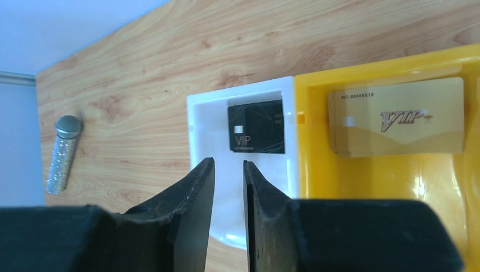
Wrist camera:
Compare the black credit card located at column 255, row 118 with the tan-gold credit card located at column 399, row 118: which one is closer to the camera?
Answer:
The tan-gold credit card is nearer the lens.
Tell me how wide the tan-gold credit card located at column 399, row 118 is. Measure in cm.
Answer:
Looks like 5.4 cm.
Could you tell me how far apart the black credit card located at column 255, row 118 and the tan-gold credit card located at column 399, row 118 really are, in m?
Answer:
About 0.133 m, straight-line.
